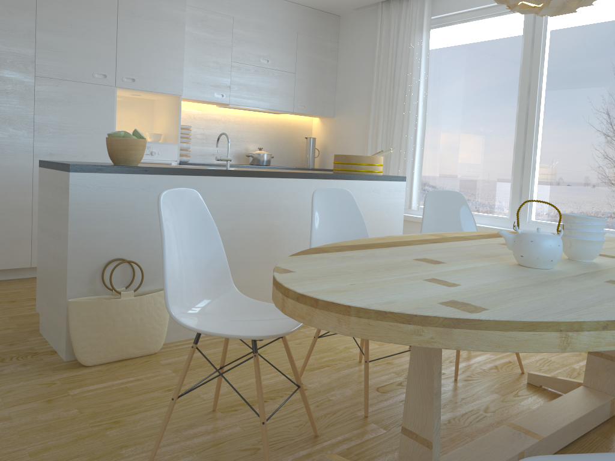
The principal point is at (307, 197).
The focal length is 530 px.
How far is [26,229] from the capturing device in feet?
13.2

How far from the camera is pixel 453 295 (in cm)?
124

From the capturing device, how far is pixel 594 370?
2321 mm

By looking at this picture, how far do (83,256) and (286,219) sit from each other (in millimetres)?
1225

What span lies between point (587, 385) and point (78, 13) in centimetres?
417

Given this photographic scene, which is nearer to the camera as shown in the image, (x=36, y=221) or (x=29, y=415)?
(x=29, y=415)

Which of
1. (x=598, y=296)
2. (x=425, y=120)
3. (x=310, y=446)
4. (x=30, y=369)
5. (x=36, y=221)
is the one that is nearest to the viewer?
(x=598, y=296)

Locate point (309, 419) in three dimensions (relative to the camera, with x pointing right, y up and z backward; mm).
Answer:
(6, -884, -2107)

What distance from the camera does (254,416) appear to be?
2108 millimetres

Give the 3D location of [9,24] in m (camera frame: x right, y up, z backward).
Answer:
(-2.16, 1.25, -3.85)

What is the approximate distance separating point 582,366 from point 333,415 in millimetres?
1553

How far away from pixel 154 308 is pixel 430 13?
3862mm

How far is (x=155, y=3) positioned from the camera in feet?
14.8

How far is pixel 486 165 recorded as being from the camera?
474 cm

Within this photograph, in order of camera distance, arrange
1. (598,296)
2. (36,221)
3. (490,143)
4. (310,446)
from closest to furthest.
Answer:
(598,296)
(310,446)
(36,221)
(490,143)

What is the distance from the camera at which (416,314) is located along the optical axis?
1.07 meters

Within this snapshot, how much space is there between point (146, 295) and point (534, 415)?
181 cm

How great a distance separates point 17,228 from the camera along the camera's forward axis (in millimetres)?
3994

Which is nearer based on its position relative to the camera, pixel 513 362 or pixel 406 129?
pixel 513 362

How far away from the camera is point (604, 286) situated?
4.70 ft

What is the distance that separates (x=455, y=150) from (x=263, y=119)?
2188 millimetres

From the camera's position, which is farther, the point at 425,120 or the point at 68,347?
the point at 425,120

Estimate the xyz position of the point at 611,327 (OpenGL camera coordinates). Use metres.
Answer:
(0.63, -0.27, -1.11)
